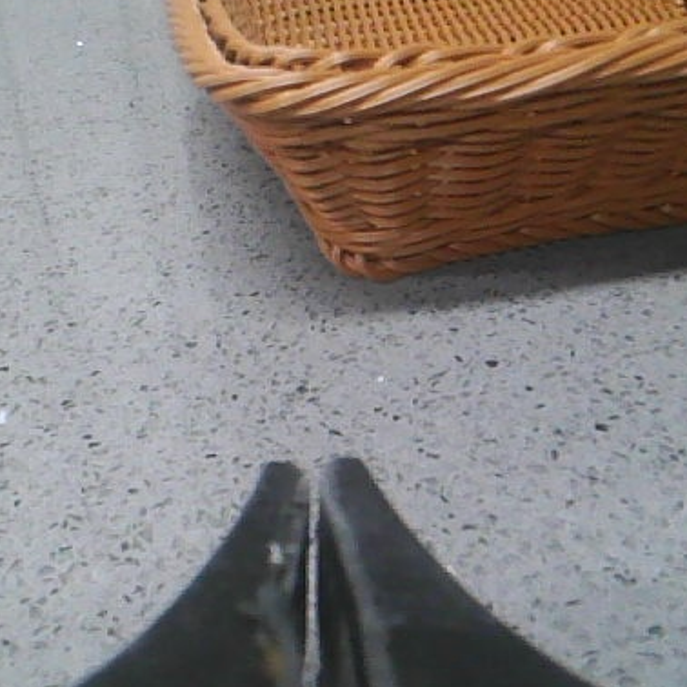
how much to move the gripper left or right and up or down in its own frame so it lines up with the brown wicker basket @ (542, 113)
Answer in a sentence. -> To line the gripper up with the brown wicker basket @ (542, 113) in its own frame, it should move 52 mm to the right and 44 mm up.
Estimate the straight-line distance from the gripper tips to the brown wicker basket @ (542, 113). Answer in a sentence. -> Measured at the fingertips, my distance to the brown wicker basket @ (542, 113) is 119 mm.
